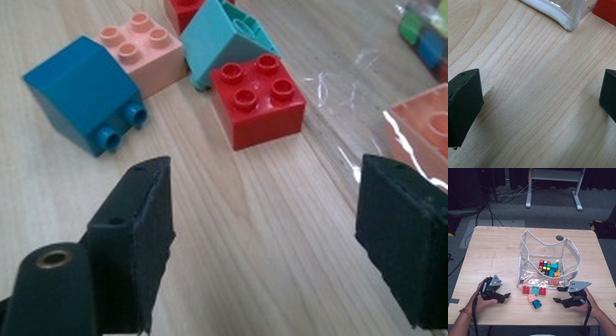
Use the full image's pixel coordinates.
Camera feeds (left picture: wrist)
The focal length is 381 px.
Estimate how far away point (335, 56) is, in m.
0.195
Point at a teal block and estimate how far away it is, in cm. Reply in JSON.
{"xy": [227, 37], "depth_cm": 15.9}
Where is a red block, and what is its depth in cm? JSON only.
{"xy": [257, 98], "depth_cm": 15.0}
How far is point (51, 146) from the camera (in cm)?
16.6
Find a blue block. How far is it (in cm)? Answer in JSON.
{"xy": [86, 91], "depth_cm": 15.0}
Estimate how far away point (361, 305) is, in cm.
12.6
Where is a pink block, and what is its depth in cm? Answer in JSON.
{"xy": [143, 51], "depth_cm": 17.1}
